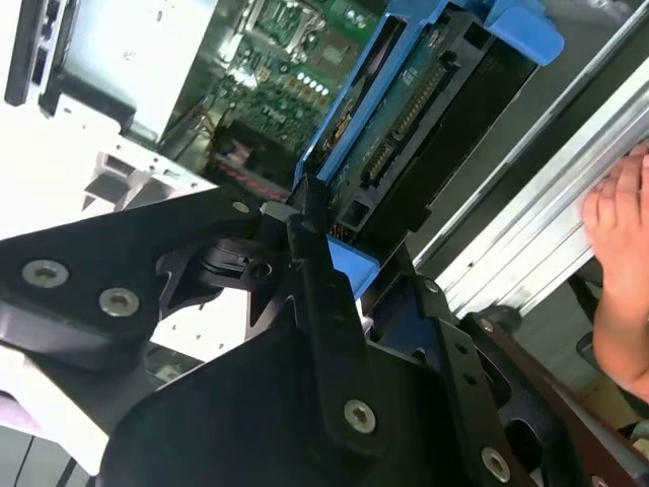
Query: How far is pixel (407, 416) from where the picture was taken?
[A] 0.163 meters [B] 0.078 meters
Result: B
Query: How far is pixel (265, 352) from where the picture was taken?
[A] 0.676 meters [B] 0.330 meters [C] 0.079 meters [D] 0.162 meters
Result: C
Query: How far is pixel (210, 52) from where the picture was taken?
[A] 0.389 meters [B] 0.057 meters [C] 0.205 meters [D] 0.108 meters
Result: A
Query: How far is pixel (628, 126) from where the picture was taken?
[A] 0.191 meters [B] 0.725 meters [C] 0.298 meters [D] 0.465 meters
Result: D
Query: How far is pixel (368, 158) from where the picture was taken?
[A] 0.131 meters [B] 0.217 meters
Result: A
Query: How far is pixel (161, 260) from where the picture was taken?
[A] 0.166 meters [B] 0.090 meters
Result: B
